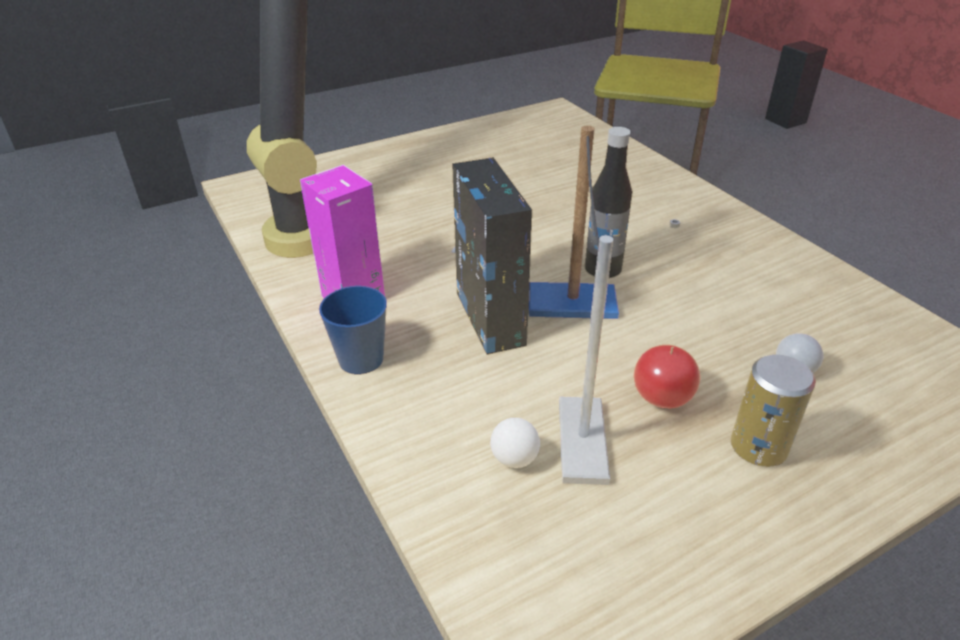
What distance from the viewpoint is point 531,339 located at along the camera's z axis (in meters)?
1.016

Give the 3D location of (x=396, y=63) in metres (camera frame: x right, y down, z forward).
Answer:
(-0.464, -1.425, 4.006)

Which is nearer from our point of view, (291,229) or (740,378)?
(740,378)

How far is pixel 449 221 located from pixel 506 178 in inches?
13.88

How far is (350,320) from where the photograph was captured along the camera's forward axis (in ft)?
3.223

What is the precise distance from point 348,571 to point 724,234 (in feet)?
3.562

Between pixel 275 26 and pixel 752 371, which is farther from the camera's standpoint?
pixel 275 26

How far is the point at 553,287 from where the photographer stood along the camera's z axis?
1.088 metres

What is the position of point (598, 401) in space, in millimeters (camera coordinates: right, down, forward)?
(148, 102, 898)

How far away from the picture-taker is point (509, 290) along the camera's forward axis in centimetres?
93.3

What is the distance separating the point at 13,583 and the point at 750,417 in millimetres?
1642

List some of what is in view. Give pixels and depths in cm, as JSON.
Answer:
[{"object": "cup", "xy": [360, 339], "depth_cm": 91.4}, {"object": "can", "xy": [772, 410], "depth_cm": 77.6}]

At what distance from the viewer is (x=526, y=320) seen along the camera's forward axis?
3.195 ft

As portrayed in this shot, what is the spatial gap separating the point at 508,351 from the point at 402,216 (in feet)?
1.340

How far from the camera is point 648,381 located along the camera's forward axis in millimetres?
873

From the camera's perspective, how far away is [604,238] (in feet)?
2.256

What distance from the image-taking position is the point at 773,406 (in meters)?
0.772

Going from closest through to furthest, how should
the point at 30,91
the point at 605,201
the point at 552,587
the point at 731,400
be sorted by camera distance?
the point at 552,587, the point at 731,400, the point at 605,201, the point at 30,91
